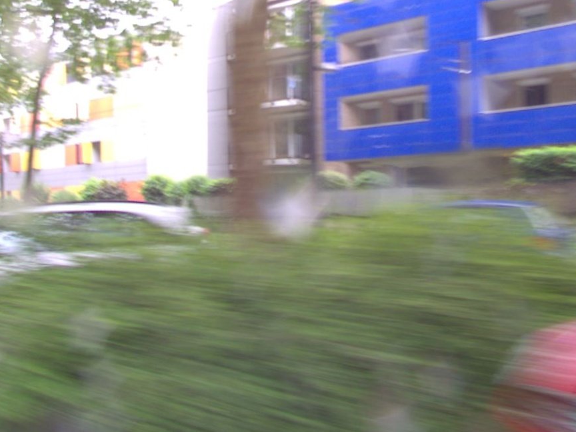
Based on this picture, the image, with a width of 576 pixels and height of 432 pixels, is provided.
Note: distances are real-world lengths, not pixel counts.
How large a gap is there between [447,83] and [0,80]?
20.0 m

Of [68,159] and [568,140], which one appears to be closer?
[568,140]

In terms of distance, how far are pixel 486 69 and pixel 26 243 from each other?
23574mm

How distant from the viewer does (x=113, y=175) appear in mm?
42065

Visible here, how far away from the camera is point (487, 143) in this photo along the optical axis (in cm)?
2588

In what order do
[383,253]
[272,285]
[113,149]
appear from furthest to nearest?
[113,149] → [383,253] → [272,285]

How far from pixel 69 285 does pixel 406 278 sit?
91.7 inches

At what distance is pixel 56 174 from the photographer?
4601 cm

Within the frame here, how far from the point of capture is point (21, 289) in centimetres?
507

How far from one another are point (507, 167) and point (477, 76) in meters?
3.80

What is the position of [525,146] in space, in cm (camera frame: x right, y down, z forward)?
(886, -254, 2563)

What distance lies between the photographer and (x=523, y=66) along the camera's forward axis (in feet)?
82.2

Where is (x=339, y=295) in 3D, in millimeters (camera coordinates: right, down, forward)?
(363, 554, 4780)

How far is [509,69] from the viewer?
25.3 meters

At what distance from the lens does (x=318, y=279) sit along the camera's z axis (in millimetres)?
4428

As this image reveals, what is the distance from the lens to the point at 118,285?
16.3ft

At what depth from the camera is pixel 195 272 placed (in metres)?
5.05

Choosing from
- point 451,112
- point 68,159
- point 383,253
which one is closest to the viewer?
point 383,253

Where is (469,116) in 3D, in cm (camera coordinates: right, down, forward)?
(699, -377, 2631)

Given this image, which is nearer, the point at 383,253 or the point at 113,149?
the point at 383,253

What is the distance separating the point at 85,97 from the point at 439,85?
85.3ft

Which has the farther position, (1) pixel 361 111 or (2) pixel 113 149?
(2) pixel 113 149

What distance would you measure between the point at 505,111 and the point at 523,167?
13.8ft
